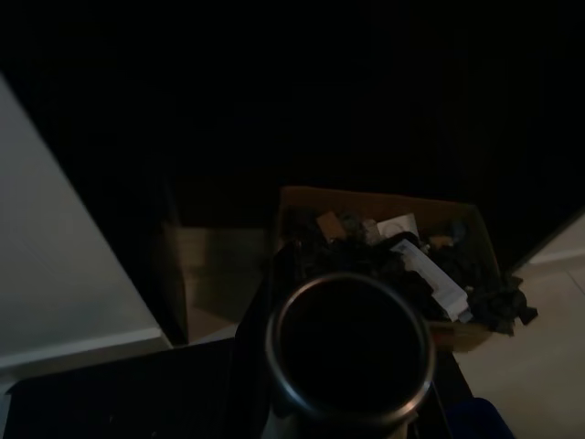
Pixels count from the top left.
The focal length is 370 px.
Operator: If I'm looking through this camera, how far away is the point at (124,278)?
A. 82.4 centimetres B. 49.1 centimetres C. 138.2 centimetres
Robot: B. 49.1 centimetres
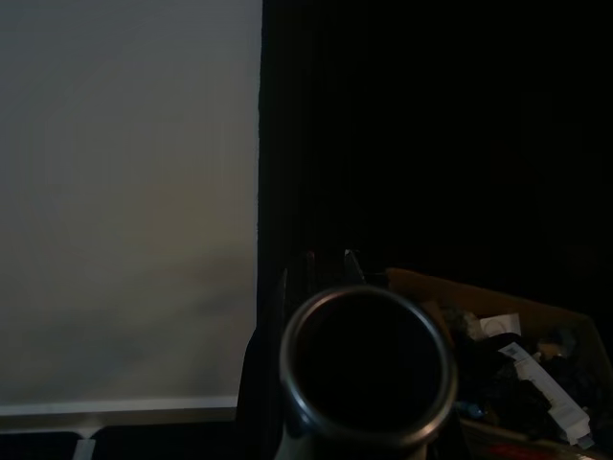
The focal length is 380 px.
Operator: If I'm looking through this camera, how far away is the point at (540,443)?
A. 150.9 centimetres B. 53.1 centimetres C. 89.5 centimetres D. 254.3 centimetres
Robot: B. 53.1 centimetres
